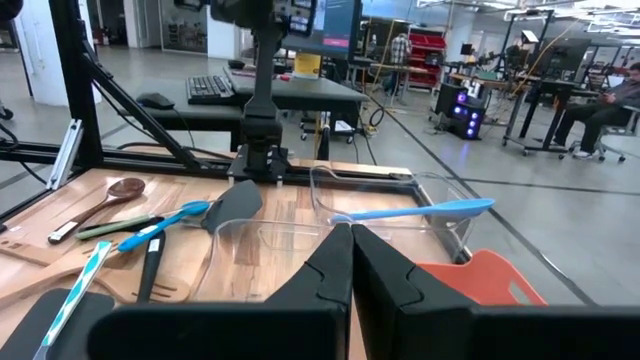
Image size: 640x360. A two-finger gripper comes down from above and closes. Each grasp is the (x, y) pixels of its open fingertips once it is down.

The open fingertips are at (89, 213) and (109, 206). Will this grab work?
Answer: No

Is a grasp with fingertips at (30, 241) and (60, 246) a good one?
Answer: No

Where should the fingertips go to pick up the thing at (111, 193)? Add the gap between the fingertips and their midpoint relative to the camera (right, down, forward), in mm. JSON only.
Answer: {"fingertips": [[93, 203], [117, 207]], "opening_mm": 46, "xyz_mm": [-382, 44, 575]}

